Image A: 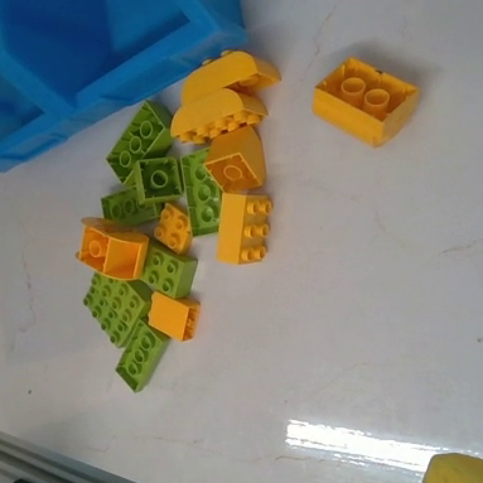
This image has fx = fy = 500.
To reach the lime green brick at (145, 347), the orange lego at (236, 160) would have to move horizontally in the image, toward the left.
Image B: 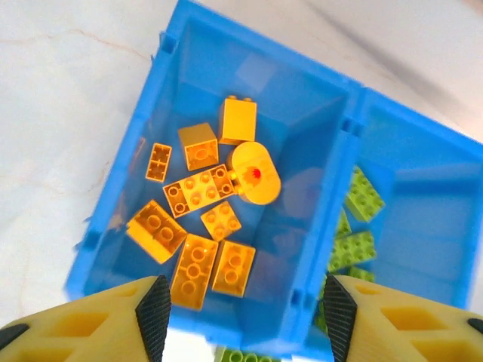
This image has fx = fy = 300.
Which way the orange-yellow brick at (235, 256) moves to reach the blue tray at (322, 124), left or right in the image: right.
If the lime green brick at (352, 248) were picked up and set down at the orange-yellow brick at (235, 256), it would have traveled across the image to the left.
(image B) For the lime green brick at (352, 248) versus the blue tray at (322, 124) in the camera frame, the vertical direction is down.
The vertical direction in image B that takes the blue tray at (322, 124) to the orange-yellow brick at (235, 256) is down.
